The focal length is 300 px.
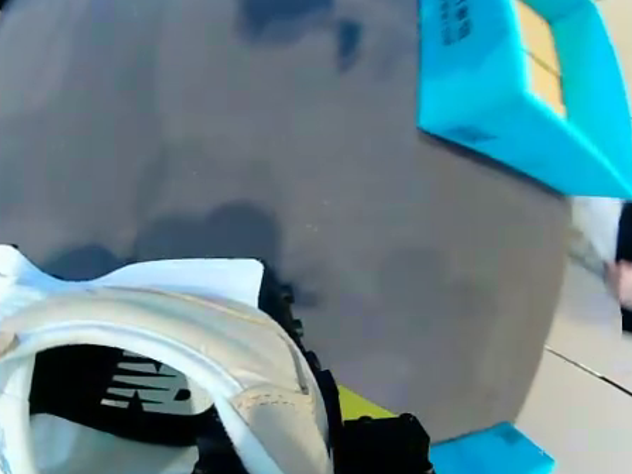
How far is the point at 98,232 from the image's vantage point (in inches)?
8.83

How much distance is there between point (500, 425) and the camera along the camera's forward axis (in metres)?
0.367

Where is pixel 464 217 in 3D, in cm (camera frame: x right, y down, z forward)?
(16.7, -2.6, 30.6)

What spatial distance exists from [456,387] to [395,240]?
227mm

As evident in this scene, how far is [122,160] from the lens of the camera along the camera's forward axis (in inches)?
8.85

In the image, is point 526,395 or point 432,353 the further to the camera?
point 526,395

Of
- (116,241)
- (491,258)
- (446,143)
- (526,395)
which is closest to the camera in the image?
(116,241)

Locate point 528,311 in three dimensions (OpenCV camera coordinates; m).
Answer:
(0.317, 0.098, 0.350)

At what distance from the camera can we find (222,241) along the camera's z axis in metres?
0.252

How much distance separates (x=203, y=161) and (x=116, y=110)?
0.361ft

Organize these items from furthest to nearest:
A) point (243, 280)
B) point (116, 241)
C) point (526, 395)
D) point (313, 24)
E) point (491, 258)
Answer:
point (526, 395), point (491, 258), point (313, 24), point (116, 241), point (243, 280)

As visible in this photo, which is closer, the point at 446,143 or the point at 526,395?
the point at 446,143

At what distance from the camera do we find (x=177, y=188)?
239mm

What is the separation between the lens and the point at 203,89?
23.6cm

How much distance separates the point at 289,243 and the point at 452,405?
316mm

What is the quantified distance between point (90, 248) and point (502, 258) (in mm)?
463

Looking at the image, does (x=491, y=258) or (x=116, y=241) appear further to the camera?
(x=491, y=258)

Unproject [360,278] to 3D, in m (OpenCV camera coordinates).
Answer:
(0.043, 0.040, 0.284)

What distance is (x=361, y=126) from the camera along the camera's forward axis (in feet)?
0.889

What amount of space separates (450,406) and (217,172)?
16.00 inches

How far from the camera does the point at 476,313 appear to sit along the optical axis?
323 mm

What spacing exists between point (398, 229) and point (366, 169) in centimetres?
6.7

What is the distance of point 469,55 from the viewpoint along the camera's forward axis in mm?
198
